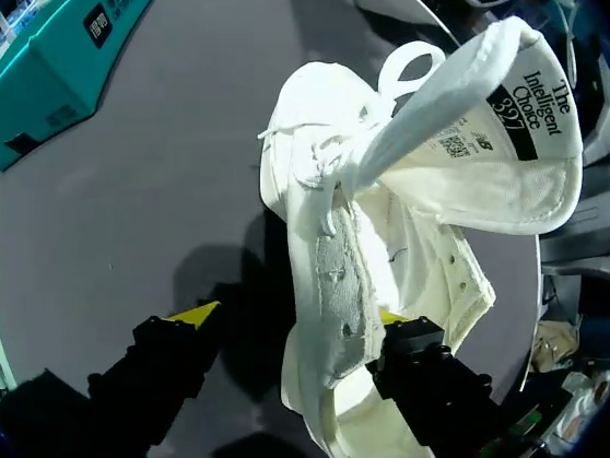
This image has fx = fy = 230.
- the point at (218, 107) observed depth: 18 centimetres
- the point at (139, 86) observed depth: 17 centimetres
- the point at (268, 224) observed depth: 17 centimetres
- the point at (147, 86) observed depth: 17 centimetres
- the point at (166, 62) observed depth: 18 centimetres
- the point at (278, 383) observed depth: 16 centimetres
